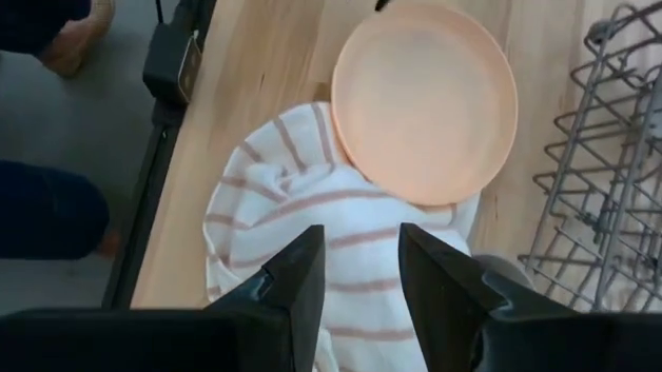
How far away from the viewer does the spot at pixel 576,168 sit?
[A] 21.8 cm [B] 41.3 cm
B

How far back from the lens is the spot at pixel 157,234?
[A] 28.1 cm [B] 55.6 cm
A

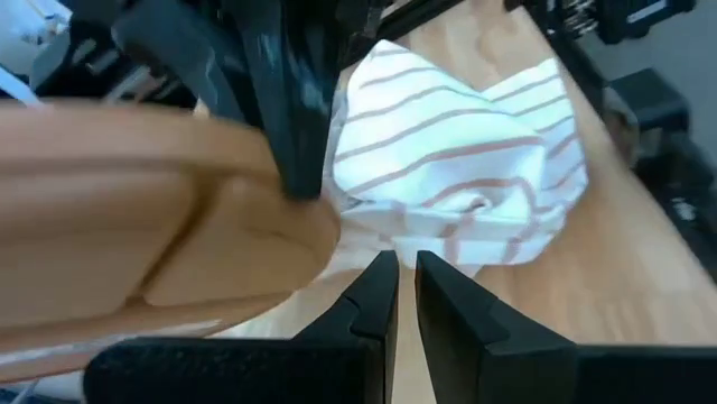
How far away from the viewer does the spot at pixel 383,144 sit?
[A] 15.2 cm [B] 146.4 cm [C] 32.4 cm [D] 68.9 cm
C

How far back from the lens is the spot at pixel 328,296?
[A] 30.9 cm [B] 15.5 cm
A

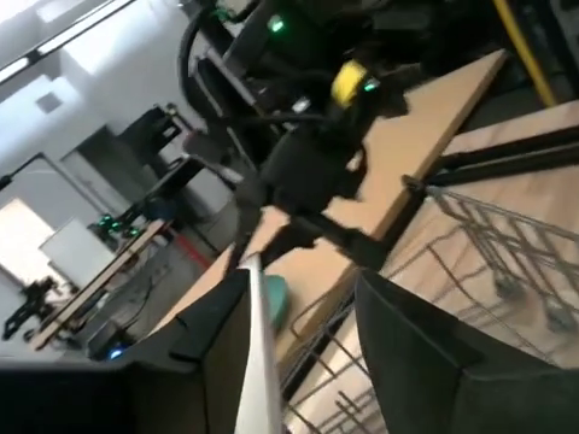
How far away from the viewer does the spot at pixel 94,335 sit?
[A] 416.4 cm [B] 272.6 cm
B

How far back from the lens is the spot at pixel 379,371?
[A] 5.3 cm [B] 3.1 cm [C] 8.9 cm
C

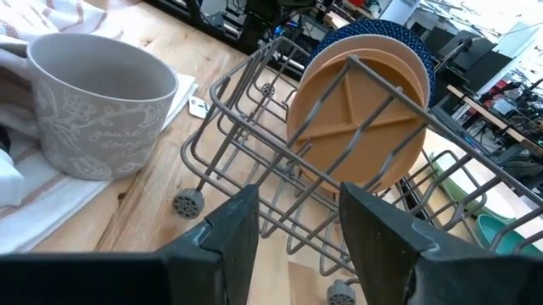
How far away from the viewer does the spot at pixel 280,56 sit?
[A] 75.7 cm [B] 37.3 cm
A

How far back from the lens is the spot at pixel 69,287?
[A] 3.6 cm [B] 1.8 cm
A

